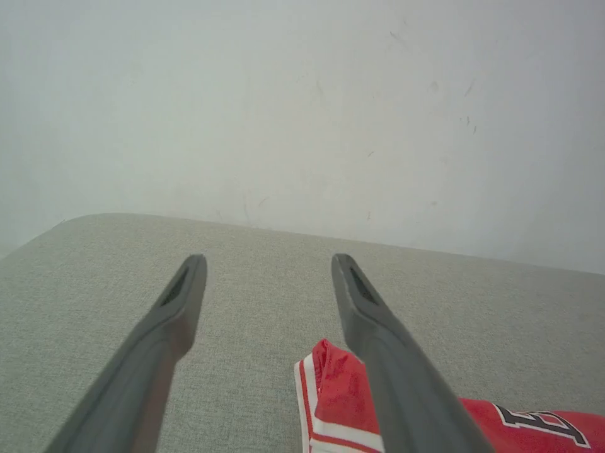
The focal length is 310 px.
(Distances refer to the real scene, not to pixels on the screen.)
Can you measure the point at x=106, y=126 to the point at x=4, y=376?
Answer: 52.8 cm
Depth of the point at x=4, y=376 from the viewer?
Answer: 21.0 cm
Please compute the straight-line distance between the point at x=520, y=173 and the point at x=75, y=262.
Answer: 76.8 cm
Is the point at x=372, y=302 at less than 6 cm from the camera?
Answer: nope
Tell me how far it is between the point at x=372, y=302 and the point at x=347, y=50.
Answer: 55.9 cm
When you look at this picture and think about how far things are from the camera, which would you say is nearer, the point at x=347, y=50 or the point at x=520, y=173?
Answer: the point at x=347, y=50
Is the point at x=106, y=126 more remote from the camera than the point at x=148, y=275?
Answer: yep
